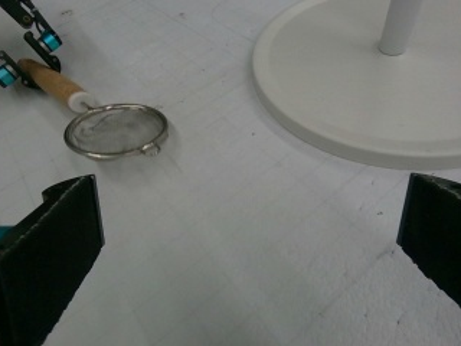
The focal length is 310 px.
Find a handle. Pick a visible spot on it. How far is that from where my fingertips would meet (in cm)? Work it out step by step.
Where the fingertips would meet: pixel (240, 191), depth ~ 11.2 cm
Handle: pixel (51, 81), depth ~ 26.4 cm
Forward = object depth - fingertip depth = 26.4 - 11.2 = 15.2 cm
Right of the fingertips ~ -14.8 cm
Down from the fingertips ~ -8.4 cm
Straight-line distance = sqrt(forward**2 + right**2 + down**2) = sqrt(15.2**2 + (-14.8)**2 + (-8.4)**2) = 22.8 cm
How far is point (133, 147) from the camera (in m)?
0.22
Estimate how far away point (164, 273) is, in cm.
16.9
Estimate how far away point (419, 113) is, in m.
0.19
